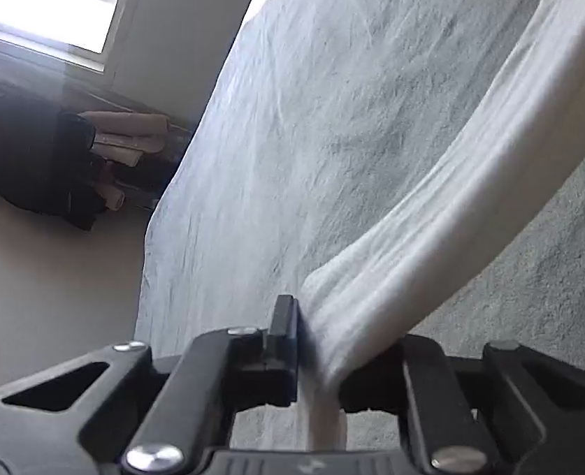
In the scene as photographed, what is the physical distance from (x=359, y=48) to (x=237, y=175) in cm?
41.6

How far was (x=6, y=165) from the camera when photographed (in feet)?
7.59

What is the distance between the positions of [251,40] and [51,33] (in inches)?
75.07

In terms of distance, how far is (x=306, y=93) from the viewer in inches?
23.63

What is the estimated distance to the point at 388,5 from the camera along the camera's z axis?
17.11 inches

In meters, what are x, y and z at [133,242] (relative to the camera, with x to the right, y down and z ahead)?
(-0.841, 0.034, 2.666)

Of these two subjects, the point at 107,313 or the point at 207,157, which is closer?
the point at 207,157

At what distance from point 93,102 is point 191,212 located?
167.5 centimetres

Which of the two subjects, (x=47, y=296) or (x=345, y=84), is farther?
(x=47, y=296)

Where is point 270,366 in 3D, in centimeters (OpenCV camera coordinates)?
(-0.4, 2.5, 9.9)

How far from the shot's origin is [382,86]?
404 mm

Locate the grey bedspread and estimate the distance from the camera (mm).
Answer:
(375, 34), 448 mm

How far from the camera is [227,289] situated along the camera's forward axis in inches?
27.62

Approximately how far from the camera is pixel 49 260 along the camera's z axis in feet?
7.60

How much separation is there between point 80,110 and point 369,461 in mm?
2781

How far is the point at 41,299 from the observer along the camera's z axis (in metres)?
2.14

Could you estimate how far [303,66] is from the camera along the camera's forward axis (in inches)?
25.78

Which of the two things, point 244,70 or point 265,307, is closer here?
point 265,307
